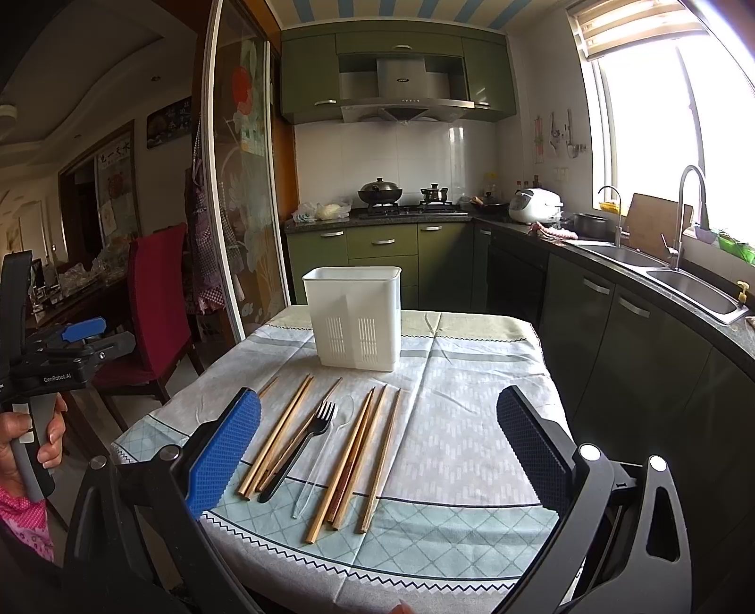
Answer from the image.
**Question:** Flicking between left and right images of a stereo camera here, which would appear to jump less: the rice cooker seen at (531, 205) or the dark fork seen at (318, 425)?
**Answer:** the rice cooker

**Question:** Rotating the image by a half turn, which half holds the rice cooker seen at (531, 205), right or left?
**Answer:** left

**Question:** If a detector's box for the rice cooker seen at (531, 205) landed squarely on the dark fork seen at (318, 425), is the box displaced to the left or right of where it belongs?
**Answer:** left

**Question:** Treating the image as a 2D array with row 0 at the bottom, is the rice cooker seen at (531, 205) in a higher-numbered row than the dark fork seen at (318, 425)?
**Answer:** yes

